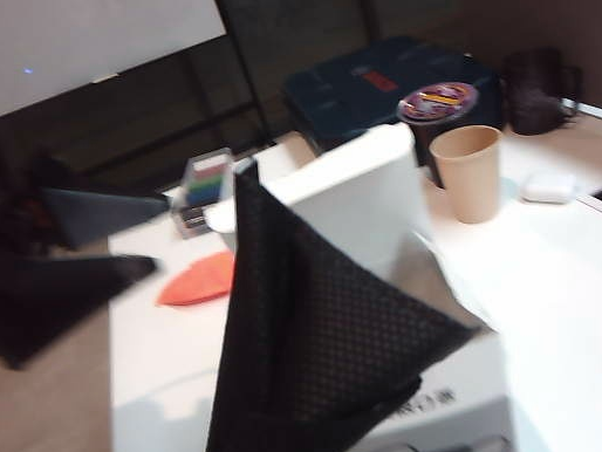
The direct distance between the surface at (597, 268) and the surface at (72, 356) works out to 1.888 m.
When the surface at (459, 257) and the surface at (477, 420) are compared by distance to the camera, the closer is the surface at (477, 420).
Of the pair the surface at (72, 356) and the surface at (226, 20), the one farther out is the surface at (226, 20).
The camera depth at the surface at (273, 294) is 0.092 m.
From the lens, the surface at (533, 324) is about 0.468 m away.
The surface at (597, 268) lies at roughly 0.499 m from the camera.
